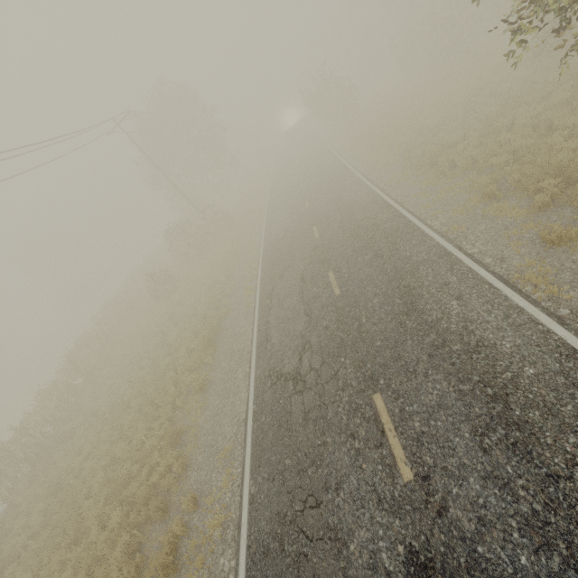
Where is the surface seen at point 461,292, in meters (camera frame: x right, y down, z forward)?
(4.30, 0.08, 7.22)

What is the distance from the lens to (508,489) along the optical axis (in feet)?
13.7

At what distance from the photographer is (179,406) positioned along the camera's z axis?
10.8m

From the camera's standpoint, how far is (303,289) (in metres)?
11.4

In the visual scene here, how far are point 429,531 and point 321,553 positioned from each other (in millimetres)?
1876

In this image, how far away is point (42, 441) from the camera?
46.6ft

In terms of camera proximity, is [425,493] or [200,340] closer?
[425,493]

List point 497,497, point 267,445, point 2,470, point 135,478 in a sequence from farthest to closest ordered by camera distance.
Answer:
point 2,470, point 135,478, point 267,445, point 497,497

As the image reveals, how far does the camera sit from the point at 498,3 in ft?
72.5

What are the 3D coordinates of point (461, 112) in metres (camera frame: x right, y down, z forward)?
(9.36, -9.61, 15.73)

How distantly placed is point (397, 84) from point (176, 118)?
24.1 meters

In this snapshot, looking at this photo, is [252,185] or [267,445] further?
[252,185]

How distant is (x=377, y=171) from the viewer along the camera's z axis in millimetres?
16938

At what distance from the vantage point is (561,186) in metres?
7.82

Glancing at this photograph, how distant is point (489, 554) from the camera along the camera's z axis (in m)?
3.83

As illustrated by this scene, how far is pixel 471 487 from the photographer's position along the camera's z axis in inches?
174

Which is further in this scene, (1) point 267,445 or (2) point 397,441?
(1) point 267,445

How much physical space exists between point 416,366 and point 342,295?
3769 mm

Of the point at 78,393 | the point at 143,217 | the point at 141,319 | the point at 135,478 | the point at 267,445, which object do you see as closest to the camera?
the point at 267,445

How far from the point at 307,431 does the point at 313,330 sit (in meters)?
3.19
